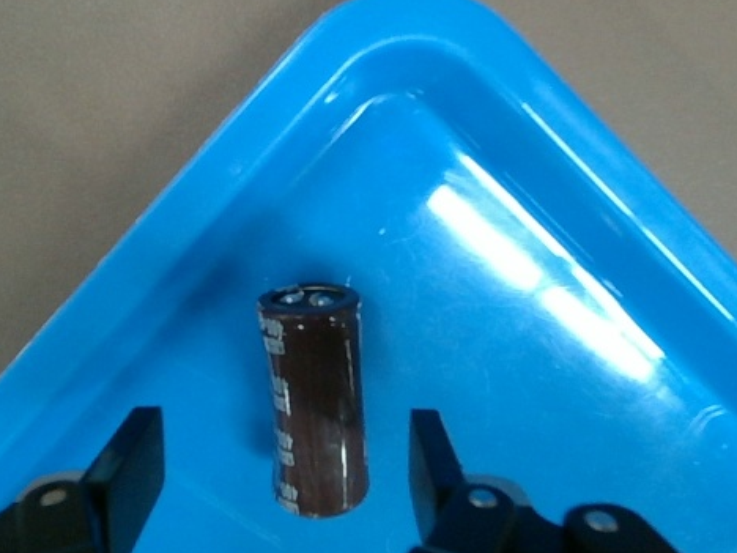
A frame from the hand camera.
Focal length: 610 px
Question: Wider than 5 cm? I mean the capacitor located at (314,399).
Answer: No

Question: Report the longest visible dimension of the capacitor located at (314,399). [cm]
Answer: ~6 cm

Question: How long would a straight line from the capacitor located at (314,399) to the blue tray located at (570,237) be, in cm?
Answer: ~9 cm

